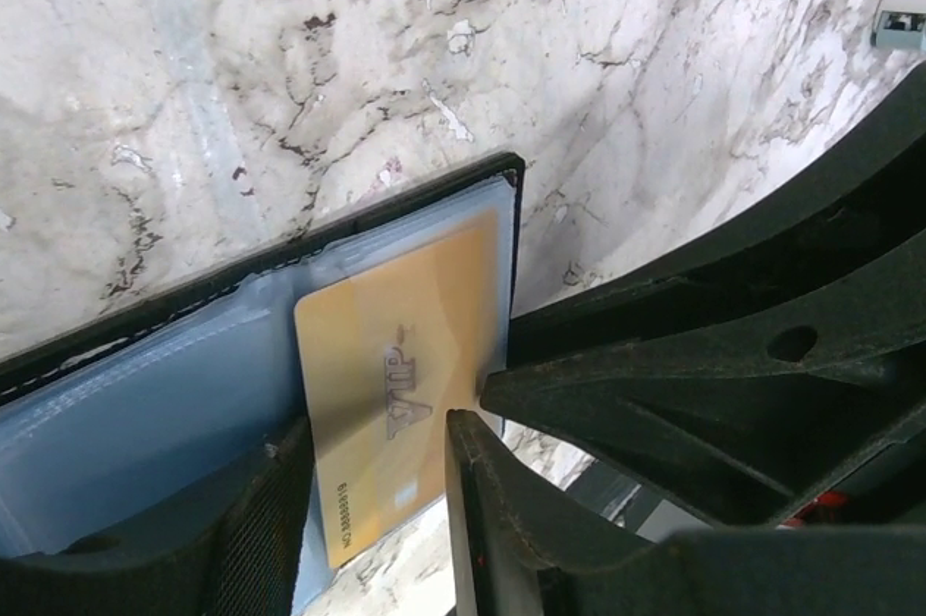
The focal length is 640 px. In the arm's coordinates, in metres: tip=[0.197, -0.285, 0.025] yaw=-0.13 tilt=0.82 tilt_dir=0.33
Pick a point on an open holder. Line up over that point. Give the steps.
Open holder: at (222, 283)
Where the gripper would land: (361, 411)
Gap right in the image ≈ -0.026 m
Gap up in the image ≈ 0.039 m
Image right, in the arm's axes = (cos(yaw), sin(yaw)) = (cos(-0.13), sin(-0.13)) = (0.992, -0.130)
Image up, in the arm's axes = (-sin(yaw), cos(yaw)) = (0.130, 0.992)
Move = gap right × image right + gap up × image up = -0.026 × (0.992, -0.130) + 0.039 × (0.130, 0.992) = (-0.021, 0.042) m
New position = tip + move = (0.197, -0.285) + (-0.021, 0.042) = (0.176, -0.243) m
Distance to move = √((-0.021)² + 0.042²) = 0.047 m
Already lined up (within 0.02 m)? 0.047 ≥ 0.02, so no
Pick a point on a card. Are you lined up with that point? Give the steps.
Card: at (398, 387)
Where the gripper would land: (361, 411)
Gap right in the image ≈ 0.012 m
Gap up in the image ≈ 0.001 m
Image right, in the arm's axes = (cos(yaw), sin(yaw)) = (cos(-0.13), sin(-0.13)) = (0.992, -0.130)
Image up, in the arm's axes = (-sin(yaw), cos(yaw)) = (0.130, 0.992)
Move = gap right × image right + gap up × image up = 0.012 × (0.992, -0.130) + 0.001 × (0.130, 0.992) = (0.012, -0.001) m
New position = tip + move = (0.197, -0.285) + (0.012, -0.001) = (0.209, -0.286) m
Distance to move = √(0.012² + (-0.001)²) = 0.012 m
Lined up (within 0.02 m)? 0.012 < 0.02, so yes
